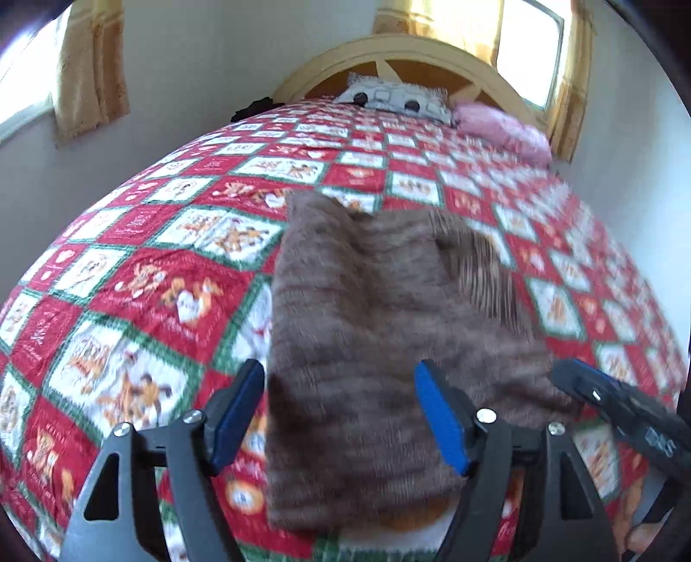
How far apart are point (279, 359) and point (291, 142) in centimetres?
52.0

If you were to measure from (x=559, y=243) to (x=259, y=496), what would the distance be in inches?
24.79

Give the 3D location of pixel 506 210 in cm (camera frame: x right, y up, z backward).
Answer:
(33.5, 16.8, -43.2)

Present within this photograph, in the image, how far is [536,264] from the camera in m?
0.31

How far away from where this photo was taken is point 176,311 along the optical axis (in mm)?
185

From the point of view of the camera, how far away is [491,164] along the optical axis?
0.70 metres

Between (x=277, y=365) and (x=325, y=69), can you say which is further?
(x=325, y=69)

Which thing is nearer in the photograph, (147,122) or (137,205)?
(137,205)

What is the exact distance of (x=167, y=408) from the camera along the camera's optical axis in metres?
0.14

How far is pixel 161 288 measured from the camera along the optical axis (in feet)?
0.65

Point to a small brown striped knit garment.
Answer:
(372, 329)

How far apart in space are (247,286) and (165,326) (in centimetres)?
7.8

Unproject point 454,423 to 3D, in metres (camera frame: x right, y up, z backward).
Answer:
(0.038, -0.042, -0.074)

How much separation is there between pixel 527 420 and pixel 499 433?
11.3cm

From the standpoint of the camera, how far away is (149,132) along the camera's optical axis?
0.86 meters

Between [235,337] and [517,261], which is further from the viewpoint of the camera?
[517,261]

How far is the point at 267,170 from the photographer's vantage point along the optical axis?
0.38m

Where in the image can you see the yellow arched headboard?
[415, 48]

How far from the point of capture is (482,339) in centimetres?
17.4

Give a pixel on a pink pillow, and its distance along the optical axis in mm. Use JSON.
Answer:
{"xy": [505, 128], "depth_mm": 979}

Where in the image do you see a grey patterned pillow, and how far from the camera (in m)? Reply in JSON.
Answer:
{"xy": [397, 100], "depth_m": 1.094}
